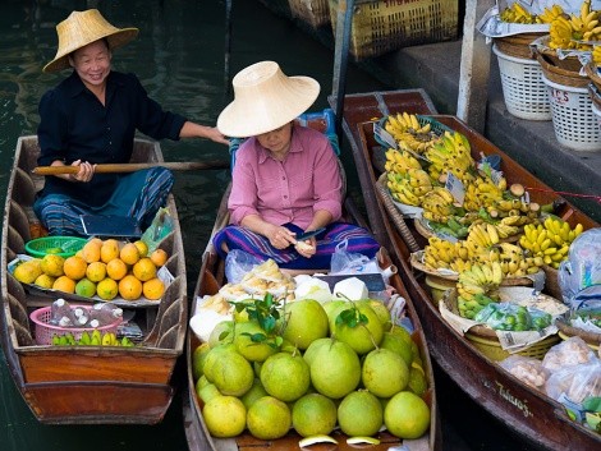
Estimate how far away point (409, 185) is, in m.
5.676
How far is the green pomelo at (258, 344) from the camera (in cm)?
397.7
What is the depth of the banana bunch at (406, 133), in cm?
632.8
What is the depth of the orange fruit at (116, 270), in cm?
509.8
